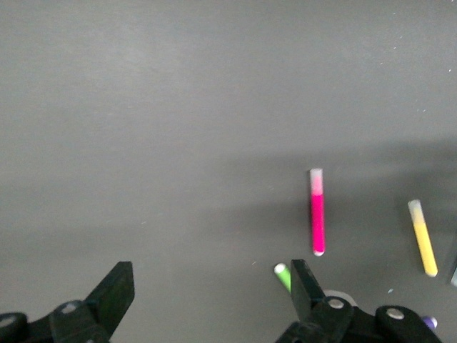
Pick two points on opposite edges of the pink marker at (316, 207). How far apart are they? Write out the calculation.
True size ≈ 13.5 cm
Opposite edges: (316, 168), (318, 256)
Apparent size = √((318 - 316)² + (256 - 168)²) = 88 px
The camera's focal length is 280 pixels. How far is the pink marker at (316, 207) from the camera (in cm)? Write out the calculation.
Distance from the camera = focal length × true size / apparent size = 280 × 13.5 / 88 = 43.0 cm
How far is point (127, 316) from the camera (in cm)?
44.0
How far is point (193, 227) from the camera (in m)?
0.406
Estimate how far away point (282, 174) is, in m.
0.392
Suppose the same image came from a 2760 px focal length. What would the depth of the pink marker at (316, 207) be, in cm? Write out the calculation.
Distance from the camera = focal length × true size / apparent size = 2760 × 13.5 / 88 = 423.4 cm
